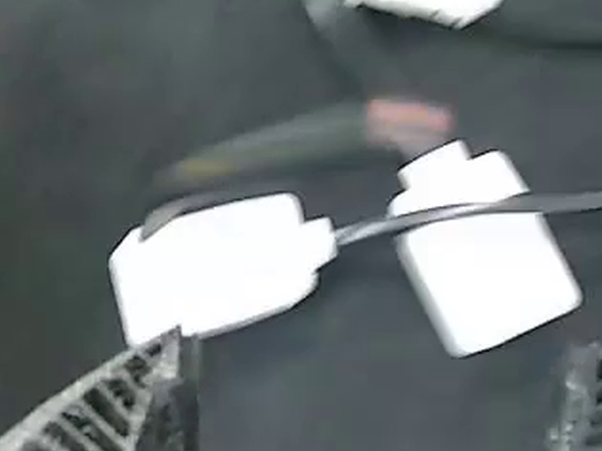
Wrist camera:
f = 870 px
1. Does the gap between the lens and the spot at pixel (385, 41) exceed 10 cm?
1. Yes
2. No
1.
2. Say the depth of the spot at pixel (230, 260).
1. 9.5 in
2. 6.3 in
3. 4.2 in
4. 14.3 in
1.
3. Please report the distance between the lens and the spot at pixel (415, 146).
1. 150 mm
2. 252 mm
2.
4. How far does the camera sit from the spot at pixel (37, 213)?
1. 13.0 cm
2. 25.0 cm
2.
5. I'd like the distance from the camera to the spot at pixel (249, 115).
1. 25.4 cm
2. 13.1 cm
1.
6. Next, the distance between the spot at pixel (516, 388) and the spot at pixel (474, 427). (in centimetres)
1.6 cm
